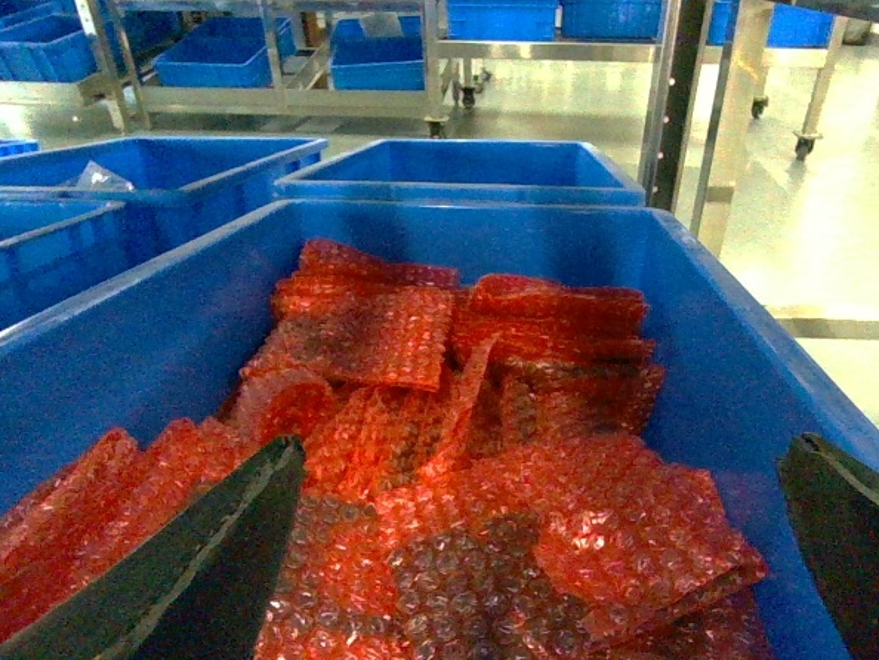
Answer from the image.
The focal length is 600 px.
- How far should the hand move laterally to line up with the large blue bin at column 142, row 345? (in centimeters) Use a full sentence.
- The lateral move that lines the hand up with the large blue bin at column 142, row 345 is 20.3 cm to the left.
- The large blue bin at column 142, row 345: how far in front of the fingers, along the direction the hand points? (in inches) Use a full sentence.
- The large blue bin at column 142, row 345 lies ahead of the gripper tips, along the gripper axis, by 7.9 in.
